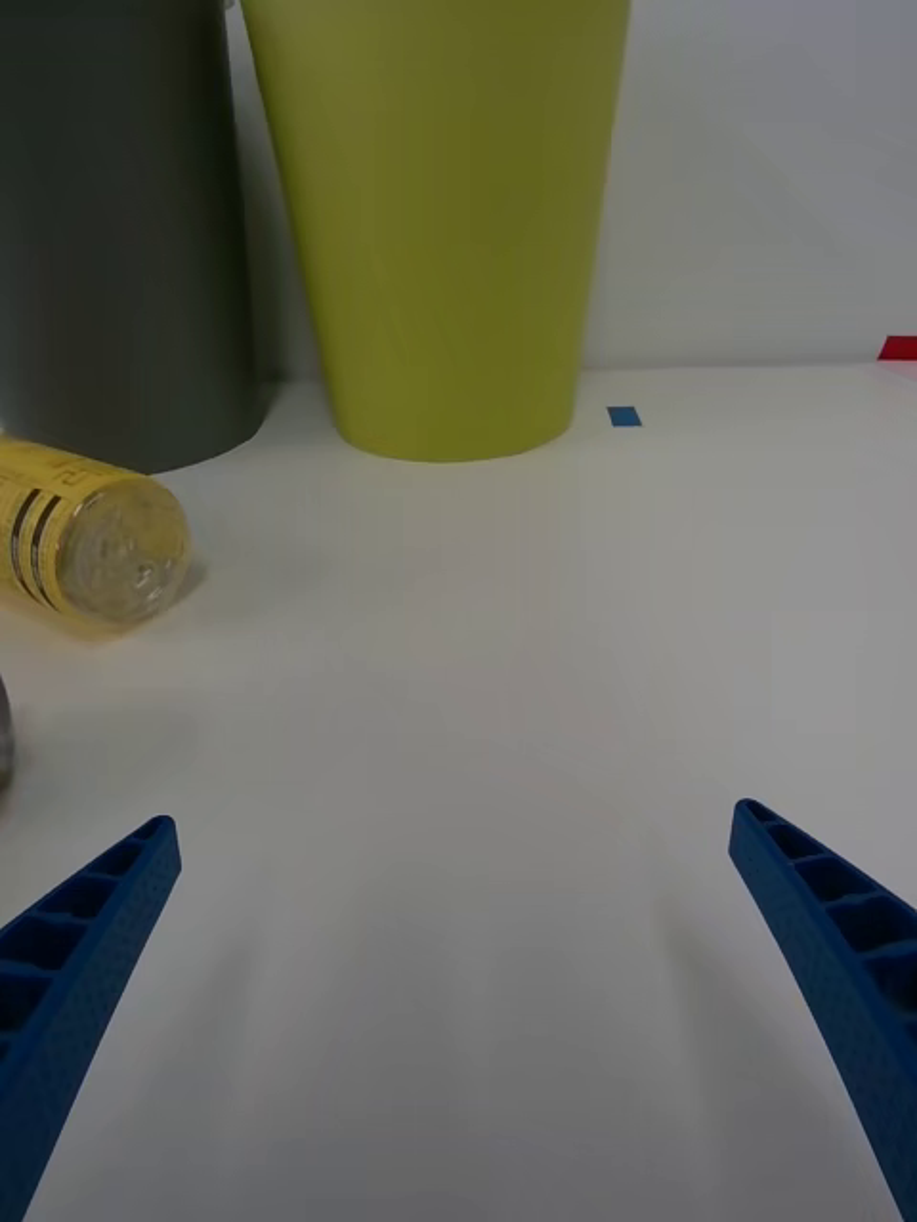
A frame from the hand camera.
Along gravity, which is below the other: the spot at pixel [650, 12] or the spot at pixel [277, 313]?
It's the spot at pixel [277, 313].
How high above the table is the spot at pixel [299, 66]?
Its height is 19.3cm.
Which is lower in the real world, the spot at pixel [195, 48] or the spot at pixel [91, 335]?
The spot at pixel [91, 335] is lower.
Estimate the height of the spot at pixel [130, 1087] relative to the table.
Its height is 0.0cm.
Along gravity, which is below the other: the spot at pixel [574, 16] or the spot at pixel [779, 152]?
The spot at pixel [779, 152] is lower.
